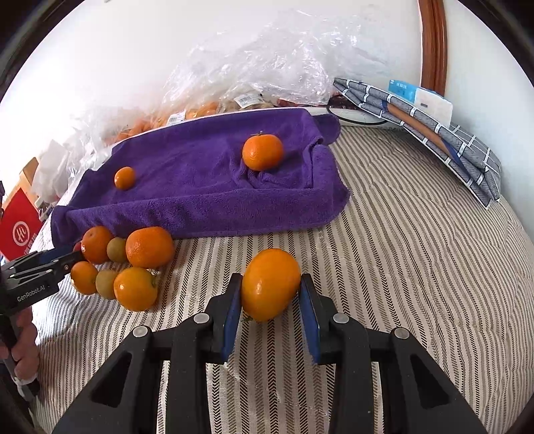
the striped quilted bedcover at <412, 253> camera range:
134 mm
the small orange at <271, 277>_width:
30 mm
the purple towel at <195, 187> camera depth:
207 mm
